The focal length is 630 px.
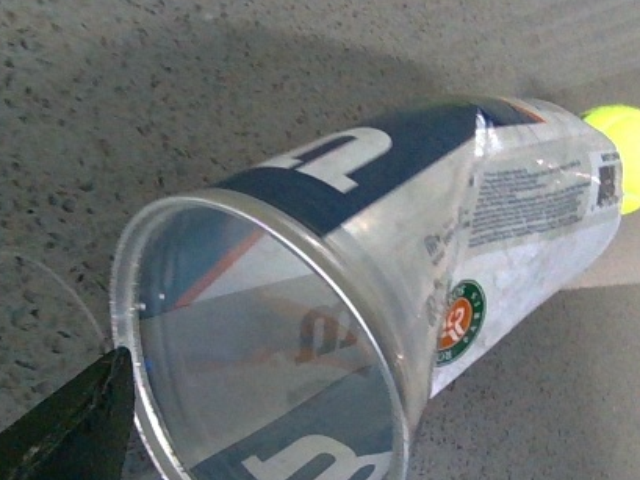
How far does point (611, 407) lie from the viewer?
425 mm

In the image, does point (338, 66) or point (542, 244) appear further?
point (338, 66)

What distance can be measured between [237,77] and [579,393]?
0.303m

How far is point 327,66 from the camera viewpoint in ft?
0.728

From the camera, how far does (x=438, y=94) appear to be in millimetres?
292

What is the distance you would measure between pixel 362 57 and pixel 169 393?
155mm

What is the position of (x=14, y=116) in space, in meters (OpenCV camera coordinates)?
(-0.063, -0.026, 0.129)

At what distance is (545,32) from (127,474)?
411mm

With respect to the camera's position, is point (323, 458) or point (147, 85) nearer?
point (323, 458)

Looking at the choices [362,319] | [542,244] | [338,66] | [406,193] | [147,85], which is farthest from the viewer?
[338,66]

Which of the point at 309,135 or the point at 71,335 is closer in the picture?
the point at 71,335

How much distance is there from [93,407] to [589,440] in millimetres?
371

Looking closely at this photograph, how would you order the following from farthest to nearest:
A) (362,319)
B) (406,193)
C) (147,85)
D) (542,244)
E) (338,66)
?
1. (338,66)
2. (542,244)
3. (147,85)
4. (406,193)
5. (362,319)

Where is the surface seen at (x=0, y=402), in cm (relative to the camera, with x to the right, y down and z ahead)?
(-6.1, 3.1, 11.9)

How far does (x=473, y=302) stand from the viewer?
164 millimetres

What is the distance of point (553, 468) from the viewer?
0.332 m

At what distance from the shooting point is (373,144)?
5.18 inches

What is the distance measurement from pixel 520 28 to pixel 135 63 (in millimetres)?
308

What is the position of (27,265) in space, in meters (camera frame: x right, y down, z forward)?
(-0.059, 0.005, 0.126)

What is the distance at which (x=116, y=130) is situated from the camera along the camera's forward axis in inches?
5.82

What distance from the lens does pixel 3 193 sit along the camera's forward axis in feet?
0.411

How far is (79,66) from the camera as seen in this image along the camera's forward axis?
0.468ft
